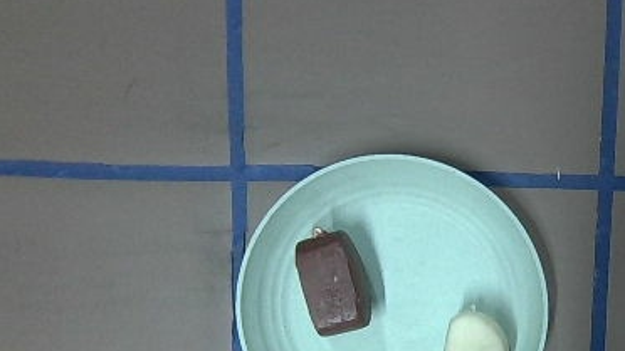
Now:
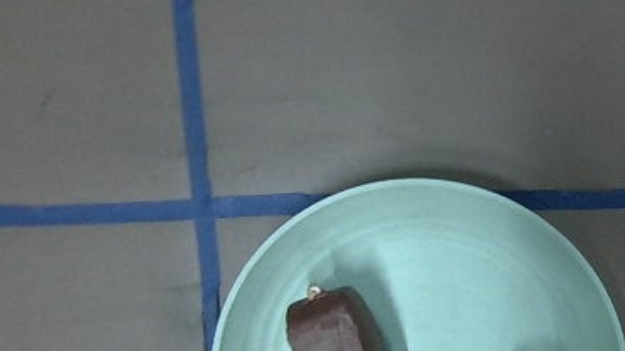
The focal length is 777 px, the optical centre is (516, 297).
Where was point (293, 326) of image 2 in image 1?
[300, 255]
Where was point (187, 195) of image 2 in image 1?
[227, 163]
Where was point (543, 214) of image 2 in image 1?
[491, 187]
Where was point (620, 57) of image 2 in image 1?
[551, 77]
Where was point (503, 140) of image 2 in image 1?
[463, 132]
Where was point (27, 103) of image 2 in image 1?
[116, 88]
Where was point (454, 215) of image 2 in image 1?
[424, 185]
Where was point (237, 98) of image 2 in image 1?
[270, 92]
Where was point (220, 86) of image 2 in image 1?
[258, 83]
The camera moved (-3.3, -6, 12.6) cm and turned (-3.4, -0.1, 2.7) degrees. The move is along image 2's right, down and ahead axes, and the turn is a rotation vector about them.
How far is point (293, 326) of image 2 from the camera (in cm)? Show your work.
Same point in image 1: (300, 255)
Lens distortion: small
Corrected for the turn = (300, 255) rotated by (3.4, 0.1, -2.7) degrees = (298, 219)
Disparity in y = 219 - 326 = -107 px
Pixels from centre = 219 - 297 = -78 px
Depth = (focal length · move down - pixels from centre · move ahead) / disparity = (777 · (-6) - (-78) · 12.6) / (-107) = (-4662 - (-982.8)) / (-107) = -3679.2 / (-107) = 34.4 cm
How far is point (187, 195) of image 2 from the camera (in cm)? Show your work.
Same point in image 1: (227, 163)
Lens distortion: small
Corrected for the turn = (227, 163) rotated by (3.4, 0.1, -2.7) degrees = (218, 129)
Disparity in y = 129 - 195 = -66 px
Pixels from centre = 129 - 297 = -168 px
Depth = (focal length · move down - pixels from centre · move ahead) / disparity = (777 · (-6) - (-168) · 12.6) / (-66) = (-4662 - (-2116.8)) / (-66) = -2545.2 / (-66) = 38.6 cm
